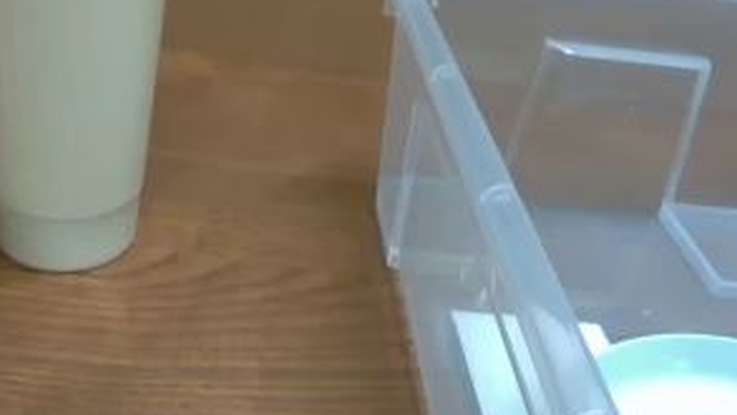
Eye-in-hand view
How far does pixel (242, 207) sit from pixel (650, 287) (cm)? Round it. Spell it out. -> Twenty-one centimetres.
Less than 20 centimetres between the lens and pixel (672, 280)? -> No.
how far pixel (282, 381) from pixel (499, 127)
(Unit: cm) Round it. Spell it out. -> Twenty centimetres.
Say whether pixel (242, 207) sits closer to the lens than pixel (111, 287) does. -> No.
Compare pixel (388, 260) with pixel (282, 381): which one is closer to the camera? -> Pixel (282, 381).
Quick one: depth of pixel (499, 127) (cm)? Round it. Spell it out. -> Forty-six centimetres.
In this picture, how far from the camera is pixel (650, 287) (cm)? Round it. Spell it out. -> Forty-four centimetres.
